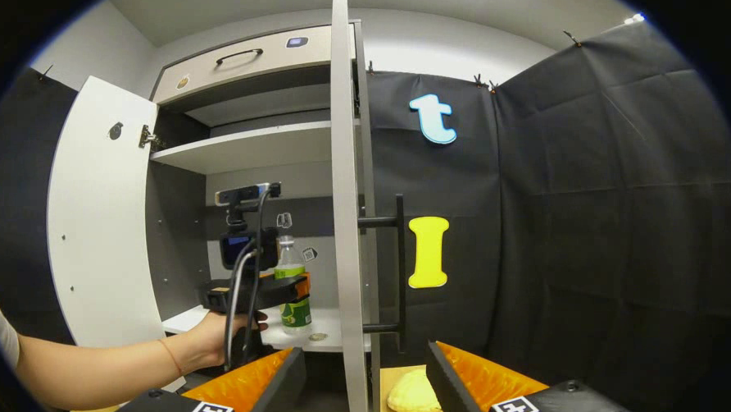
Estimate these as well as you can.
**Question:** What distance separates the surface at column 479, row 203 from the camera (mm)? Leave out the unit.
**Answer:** 1127

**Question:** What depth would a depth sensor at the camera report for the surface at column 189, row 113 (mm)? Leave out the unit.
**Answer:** 582

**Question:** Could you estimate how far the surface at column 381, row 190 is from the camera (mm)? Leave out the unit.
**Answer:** 1073

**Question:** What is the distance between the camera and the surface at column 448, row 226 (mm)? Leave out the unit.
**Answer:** 1101

